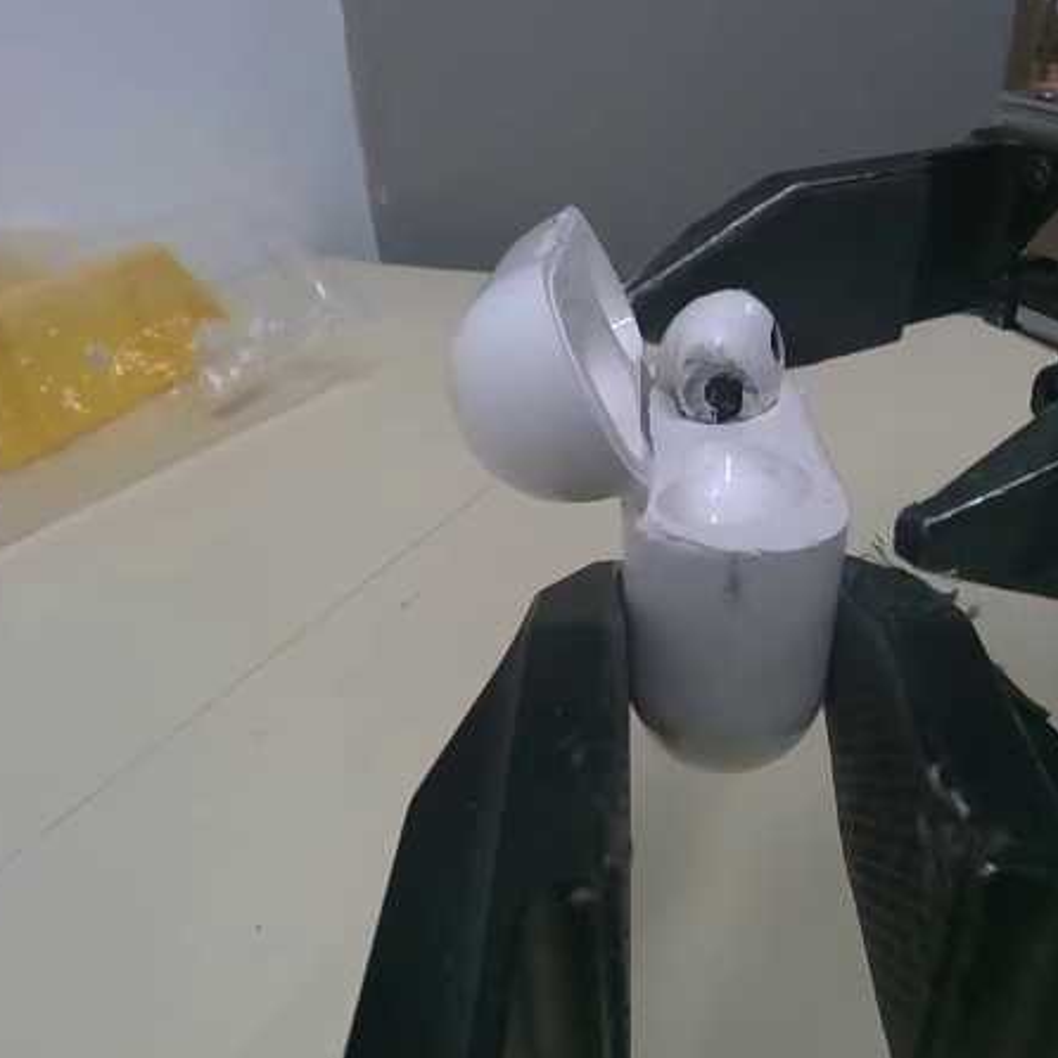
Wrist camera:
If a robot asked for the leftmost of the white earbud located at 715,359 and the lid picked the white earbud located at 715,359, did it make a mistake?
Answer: yes
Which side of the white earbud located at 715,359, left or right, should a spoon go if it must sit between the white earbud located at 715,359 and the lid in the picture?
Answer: left
